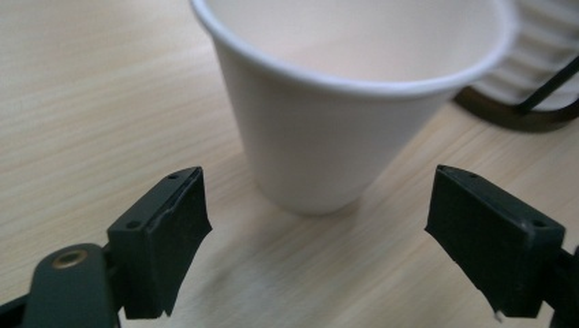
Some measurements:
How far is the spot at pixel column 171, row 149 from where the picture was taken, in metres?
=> The depth is 0.158 metres.
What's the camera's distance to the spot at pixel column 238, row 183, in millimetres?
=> It's about 151 millimetres away.
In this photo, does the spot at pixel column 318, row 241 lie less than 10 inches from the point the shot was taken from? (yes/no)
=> yes
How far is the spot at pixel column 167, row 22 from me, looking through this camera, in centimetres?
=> 21.9 centimetres or so.
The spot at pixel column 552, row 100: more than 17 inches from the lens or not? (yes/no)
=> no
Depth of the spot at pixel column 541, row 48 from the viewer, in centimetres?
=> It's roughly 15.4 centimetres from the lens.
